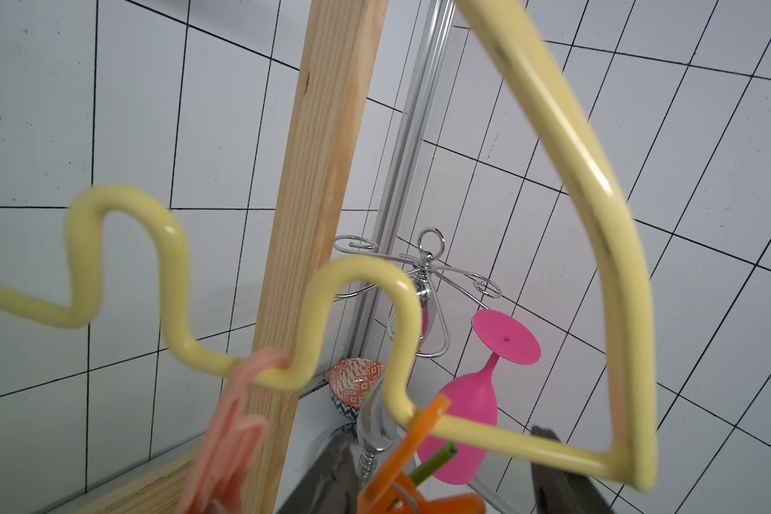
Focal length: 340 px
(1) Quick one: lateral offset from the jaws to the pink clip? I need it in millimetres.
Solution: 64mm to the left
(2) Up-down offset from the TCP line to the pink clip, per the wrist camera? I need it in millimetres.
Solution: 18mm down
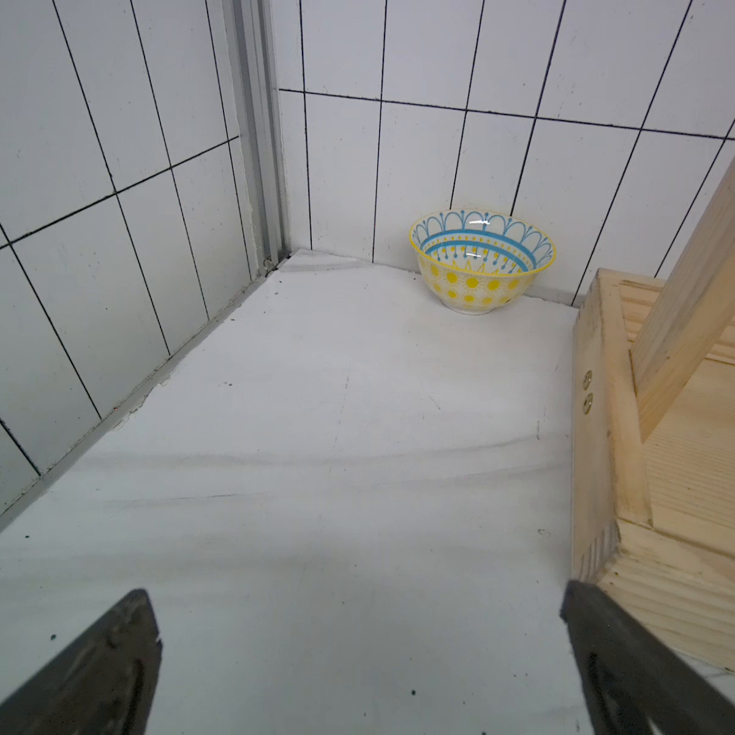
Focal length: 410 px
(3) Quick one: lateral offset from the jaws to the patterned bowl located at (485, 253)? I need it in millimetres.
Solution: 120mm to the right
(4) Up-down offset from the TCP line to the patterned bowl, per the wrist camera? I need it in millimetres.
Solution: 7mm up
